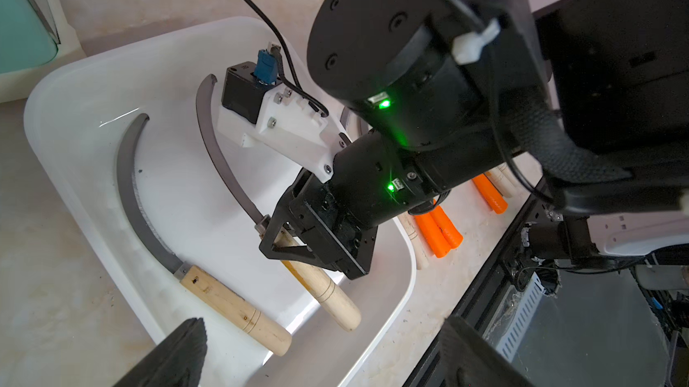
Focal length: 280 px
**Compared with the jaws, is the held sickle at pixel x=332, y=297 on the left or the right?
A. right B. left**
A. right

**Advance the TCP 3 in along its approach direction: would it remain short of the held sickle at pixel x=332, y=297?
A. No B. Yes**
B. Yes

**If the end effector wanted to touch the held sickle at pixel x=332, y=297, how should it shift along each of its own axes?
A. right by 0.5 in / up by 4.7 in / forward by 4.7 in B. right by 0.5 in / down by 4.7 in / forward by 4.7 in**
B. right by 0.5 in / down by 4.7 in / forward by 4.7 in

